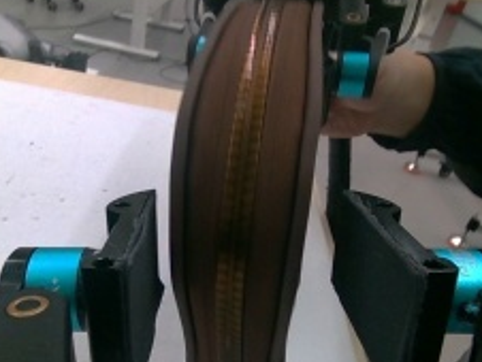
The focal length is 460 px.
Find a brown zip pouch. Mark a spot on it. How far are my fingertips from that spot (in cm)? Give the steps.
Where the fingertips would meet: pixel (246, 254), depth ≈ 11.4 cm
Brown zip pouch: pixel (252, 101), depth ≈ 8.3 cm
Forward = object depth − fingertip depth = 8.3 − 11.4 = -3.1 cm
Right of the fingertips ≈ -0.1 cm
Down from the fingertips ≈ -2.9 cm
Total distance = √(forward² + right² + down²) = √((-3.1)² + (-0.1)² + (-2.9)²) = 4.2 cm
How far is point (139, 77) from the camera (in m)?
2.286
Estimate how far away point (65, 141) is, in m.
0.395
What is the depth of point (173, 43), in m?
2.851
